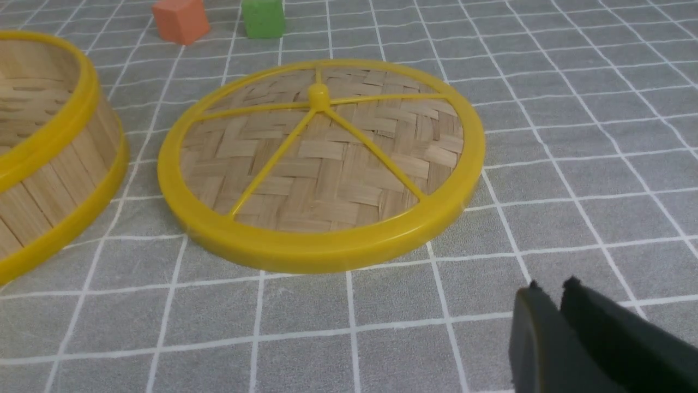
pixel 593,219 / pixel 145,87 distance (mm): 385
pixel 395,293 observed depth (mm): 267
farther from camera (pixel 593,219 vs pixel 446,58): pixel 446,58
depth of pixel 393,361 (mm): 238
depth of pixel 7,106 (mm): 387
